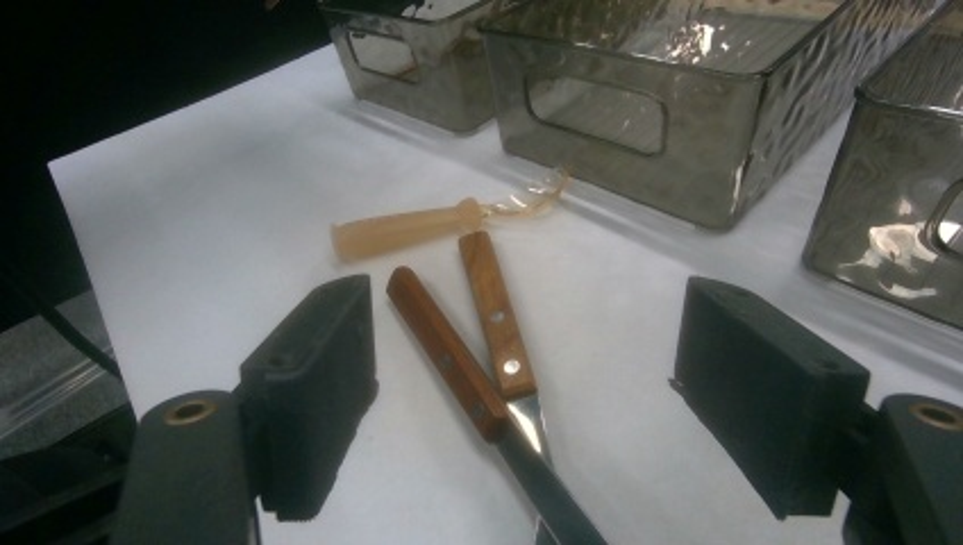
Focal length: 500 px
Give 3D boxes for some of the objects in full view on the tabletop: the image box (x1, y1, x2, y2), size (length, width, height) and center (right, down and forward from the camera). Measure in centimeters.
- wooden handle knife: [386, 268, 509, 443], [9.4, 1.4, 1.8], [-1.5, 3.1, 19.9] cm

